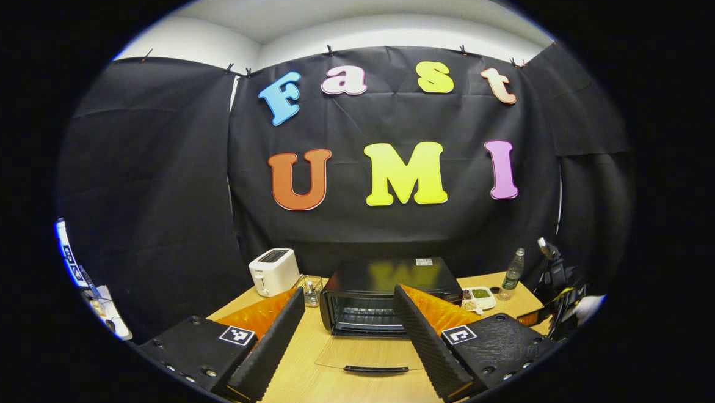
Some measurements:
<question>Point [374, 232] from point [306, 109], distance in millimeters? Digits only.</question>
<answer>720</answer>
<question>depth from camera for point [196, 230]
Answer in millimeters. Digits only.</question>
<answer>658</answer>
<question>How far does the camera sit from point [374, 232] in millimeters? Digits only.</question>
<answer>799</answer>
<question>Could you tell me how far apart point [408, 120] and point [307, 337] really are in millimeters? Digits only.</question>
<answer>973</answer>
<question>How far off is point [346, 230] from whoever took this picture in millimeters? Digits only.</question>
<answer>814</answer>
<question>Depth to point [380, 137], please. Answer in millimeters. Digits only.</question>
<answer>787</answer>
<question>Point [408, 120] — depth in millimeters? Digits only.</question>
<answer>762</answer>
